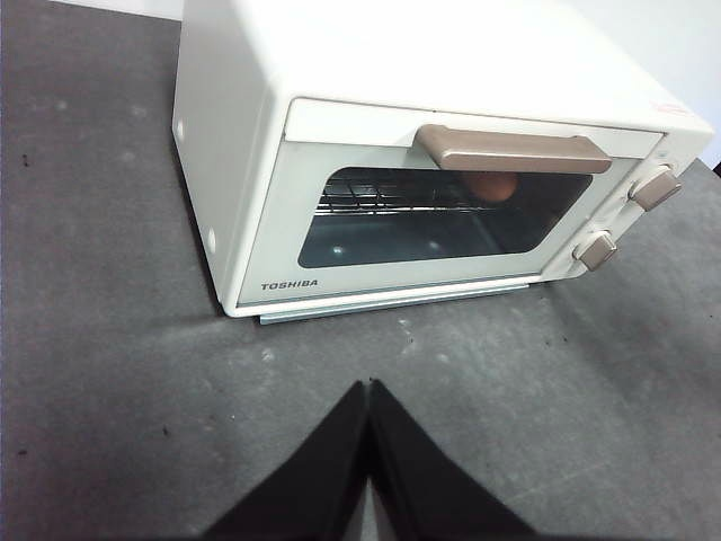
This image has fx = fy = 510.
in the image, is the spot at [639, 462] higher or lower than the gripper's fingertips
lower
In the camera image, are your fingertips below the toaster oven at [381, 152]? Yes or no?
yes
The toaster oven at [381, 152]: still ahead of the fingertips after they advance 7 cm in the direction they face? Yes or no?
yes
